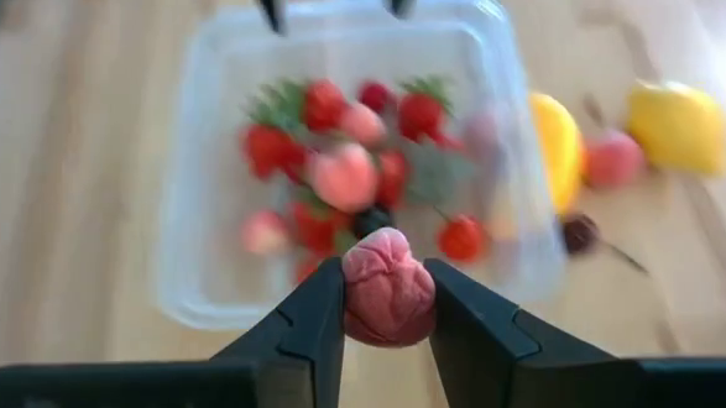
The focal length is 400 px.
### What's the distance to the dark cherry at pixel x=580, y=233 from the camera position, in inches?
8.5 inches

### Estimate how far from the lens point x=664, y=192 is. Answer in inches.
9.4 inches

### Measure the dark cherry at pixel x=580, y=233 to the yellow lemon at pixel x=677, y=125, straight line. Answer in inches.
3.1 inches

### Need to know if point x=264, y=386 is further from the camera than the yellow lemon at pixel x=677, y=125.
No

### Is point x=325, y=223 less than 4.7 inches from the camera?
No

